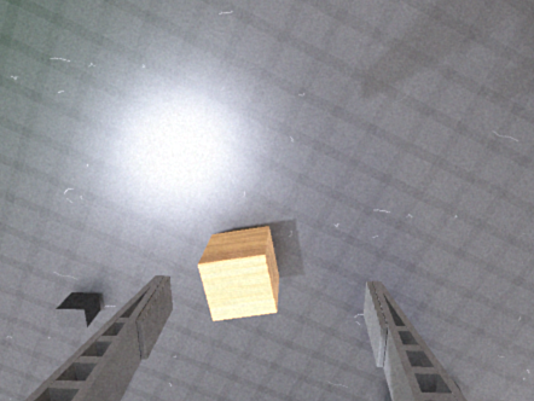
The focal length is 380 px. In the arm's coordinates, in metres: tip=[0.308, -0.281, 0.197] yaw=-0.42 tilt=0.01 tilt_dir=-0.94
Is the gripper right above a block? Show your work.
Block: pixel (241, 273)
Spot straight below the gripper: (282, 159)
Error right in the picture ≈ -0.034 m
Error up in the picture ≈ -0.086 m
Picture right, in the arm's axes = (cos(yaw), sin(yaw)) = (cos(-0.42), sin(-0.42)) = (0.913, -0.408)
Picture up, in the arm's axes = (-sin(yaw), cos(yaw)) = (0.408, 0.913)
Move = error right × picture right + error up × picture up = -0.034 × (0.913, -0.408) + (-0.086) × (0.408, 0.913) = (-0.066, -0.065) m
Goal = tip + move = (0.308, -0.281) + (-0.066, -0.065) = (0.242, -0.346) m
Length of the move = √((-0.066)² + (-0.065)²) = 0.093 m
Lined up (within 0.02 m)? 0.093 ≥ 0.02, so no
